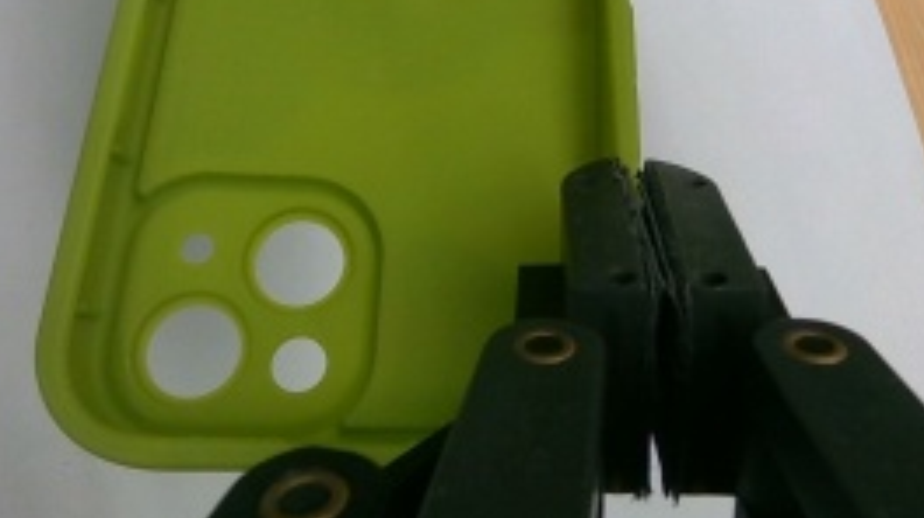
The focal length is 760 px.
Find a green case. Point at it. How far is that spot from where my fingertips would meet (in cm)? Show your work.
Where the fingertips would meet: at (625, 221), depth ~ 11.2 cm
Green case: at (369, 82), depth ~ 10.1 cm
Forward = object depth - fingertip depth = 10.1 - 11.2 = -1.1 cm
Right of the fingertips ~ -3.5 cm
Down from the fingertips ~ -1.9 cm
Total distance = sqrt(forward**2 + right**2 + down**2) = sqrt((-1.1)**2 + (-3.5)**2 + (-1.9)**2) = 4.1 cm
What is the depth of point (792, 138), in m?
0.358
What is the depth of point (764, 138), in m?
0.348
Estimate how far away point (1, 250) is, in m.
0.201
